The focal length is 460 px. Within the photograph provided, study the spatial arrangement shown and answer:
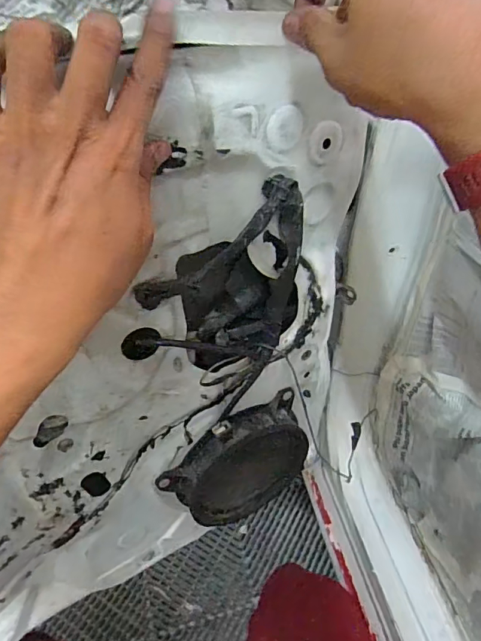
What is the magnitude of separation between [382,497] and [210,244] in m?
0.51

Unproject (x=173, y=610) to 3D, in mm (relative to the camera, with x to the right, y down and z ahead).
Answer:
(-125, 543, 856)

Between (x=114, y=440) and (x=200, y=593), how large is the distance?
1.932 feet

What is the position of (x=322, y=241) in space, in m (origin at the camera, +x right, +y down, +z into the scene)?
(0.078, -0.074, 0.433)

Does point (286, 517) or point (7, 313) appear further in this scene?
point (286, 517)

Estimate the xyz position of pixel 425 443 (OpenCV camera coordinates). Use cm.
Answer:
(27.8, 18.5, 68.8)

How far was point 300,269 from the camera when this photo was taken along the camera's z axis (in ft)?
1.42

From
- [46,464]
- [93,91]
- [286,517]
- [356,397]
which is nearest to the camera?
[93,91]

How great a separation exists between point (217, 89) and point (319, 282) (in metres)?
0.21

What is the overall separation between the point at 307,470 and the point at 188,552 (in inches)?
13.14

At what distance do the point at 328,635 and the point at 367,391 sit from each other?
1.059ft

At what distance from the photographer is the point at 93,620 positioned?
0.84 metres

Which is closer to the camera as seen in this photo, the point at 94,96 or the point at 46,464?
the point at 94,96

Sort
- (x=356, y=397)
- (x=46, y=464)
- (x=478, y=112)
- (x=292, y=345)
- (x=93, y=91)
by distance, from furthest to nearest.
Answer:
(x=356, y=397) → (x=292, y=345) → (x=46, y=464) → (x=93, y=91) → (x=478, y=112)

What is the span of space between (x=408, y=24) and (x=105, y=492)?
18.77 inches

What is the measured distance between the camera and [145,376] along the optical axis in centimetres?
42.0

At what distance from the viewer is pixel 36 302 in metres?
0.21

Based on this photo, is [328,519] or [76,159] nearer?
[76,159]

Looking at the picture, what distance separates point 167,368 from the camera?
0.43 meters

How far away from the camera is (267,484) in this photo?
562mm

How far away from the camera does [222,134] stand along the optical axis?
31.5 centimetres

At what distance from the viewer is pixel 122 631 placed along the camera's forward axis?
835 millimetres

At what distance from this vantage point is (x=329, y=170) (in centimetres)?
38.0
